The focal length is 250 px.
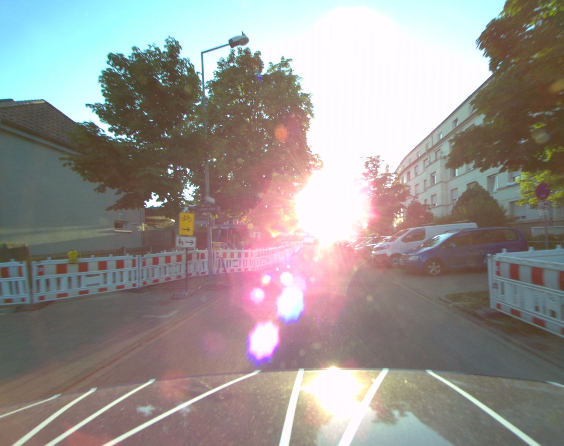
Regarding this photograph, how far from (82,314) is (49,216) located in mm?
8473

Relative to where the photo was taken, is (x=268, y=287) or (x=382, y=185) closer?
(x=268, y=287)

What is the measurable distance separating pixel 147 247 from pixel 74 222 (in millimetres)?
5101

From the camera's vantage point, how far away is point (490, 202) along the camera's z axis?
1689 cm

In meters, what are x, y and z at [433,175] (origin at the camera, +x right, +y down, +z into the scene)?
(20.97, -6.50, 33.34)

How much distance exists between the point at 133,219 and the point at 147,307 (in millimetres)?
12413

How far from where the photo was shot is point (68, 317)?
5840 mm

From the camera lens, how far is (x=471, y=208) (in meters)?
17.6

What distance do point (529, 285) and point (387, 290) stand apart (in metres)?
4.15

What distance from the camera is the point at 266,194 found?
18589 mm

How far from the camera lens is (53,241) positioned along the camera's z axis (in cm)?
1199

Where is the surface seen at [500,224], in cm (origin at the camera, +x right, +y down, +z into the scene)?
(1554, 10, 1644)

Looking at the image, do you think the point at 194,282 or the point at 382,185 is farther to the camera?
the point at 382,185

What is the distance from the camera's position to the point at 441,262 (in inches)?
328

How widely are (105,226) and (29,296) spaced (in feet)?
22.5

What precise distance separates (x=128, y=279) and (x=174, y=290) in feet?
11.1

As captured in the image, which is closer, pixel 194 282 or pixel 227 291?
pixel 227 291

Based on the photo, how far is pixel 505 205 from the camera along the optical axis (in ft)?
53.5

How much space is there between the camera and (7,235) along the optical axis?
10.4 m

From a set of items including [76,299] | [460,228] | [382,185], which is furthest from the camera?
[382,185]

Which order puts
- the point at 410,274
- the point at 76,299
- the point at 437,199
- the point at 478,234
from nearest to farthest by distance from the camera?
the point at 76,299, the point at 478,234, the point at 410,274, the point at 437,199

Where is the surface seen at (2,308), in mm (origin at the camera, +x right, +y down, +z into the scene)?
(-6342, 1990, 6084)

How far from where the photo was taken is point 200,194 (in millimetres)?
21892
